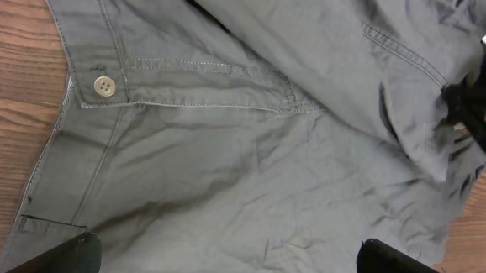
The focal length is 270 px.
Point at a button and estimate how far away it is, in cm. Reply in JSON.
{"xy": [104, 83], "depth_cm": 22.1}
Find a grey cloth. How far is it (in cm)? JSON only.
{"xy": [266, 152], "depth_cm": 27.2}
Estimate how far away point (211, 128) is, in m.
0.25
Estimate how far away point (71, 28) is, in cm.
20.7
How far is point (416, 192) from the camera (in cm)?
35.5
